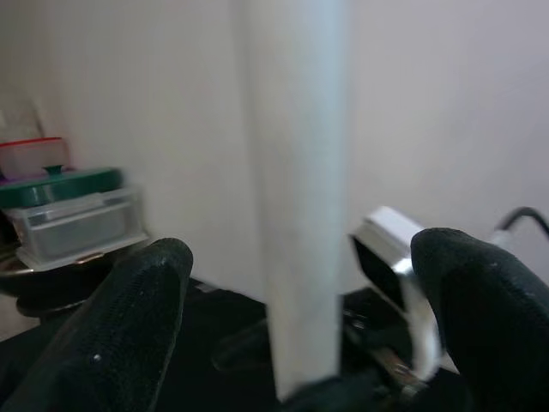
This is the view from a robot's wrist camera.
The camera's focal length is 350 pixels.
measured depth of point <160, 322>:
7.5 centimeters.
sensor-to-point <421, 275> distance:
9.3 centimeters.
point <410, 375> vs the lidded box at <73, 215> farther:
The lidded box at <73, 215>.
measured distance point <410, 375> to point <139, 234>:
82.2 centimeters.
